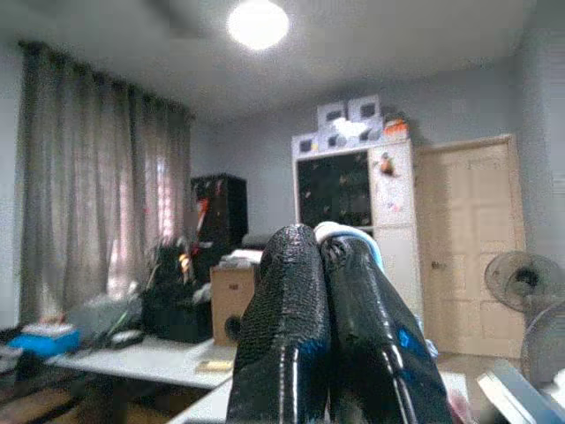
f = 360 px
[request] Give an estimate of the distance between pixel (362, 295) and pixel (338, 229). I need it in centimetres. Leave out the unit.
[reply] 2.7
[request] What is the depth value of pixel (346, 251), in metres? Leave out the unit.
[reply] 0.082
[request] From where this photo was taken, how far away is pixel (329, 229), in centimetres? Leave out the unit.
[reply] 9.4
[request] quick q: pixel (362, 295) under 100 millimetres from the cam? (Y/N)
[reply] Y.
